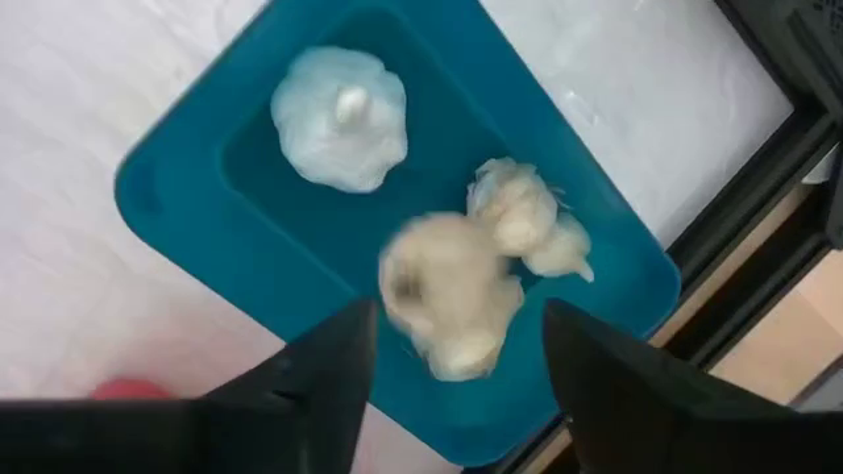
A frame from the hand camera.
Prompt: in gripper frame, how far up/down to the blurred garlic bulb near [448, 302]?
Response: Down by 34 mm.

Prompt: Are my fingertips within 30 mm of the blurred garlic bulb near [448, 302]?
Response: No.

